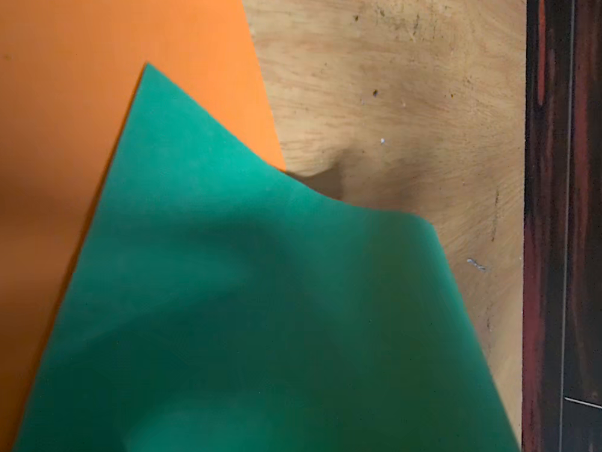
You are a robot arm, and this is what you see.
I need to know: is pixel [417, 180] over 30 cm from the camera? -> no
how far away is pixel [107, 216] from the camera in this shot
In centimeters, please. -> The depth is 8.4 cm.
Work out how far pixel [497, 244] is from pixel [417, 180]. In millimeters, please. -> Around 189 mm.
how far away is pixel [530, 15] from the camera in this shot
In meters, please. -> The camera is 0.474 m from pixel [530, 15].
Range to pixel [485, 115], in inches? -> I'd say 12.8 in.
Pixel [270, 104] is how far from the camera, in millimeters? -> Depth: 126 mm.
